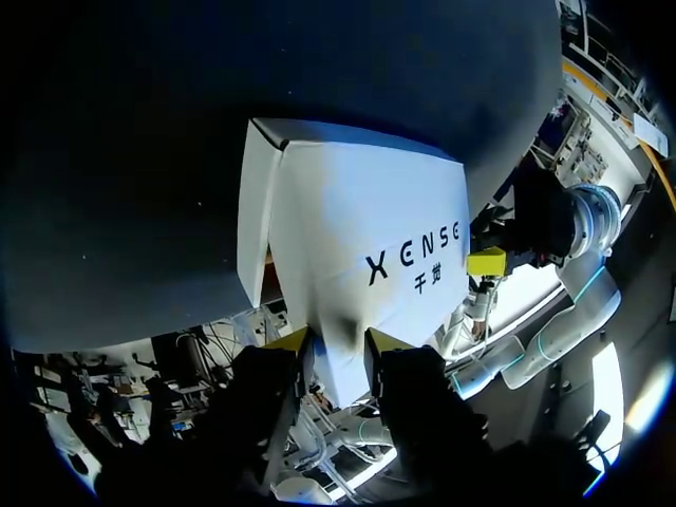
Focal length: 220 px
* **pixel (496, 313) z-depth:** 3650mm
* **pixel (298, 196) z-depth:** 90mm
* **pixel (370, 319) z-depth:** 120mm
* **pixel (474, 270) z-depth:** 187mm
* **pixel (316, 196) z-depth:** 92mm
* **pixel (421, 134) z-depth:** 185mm
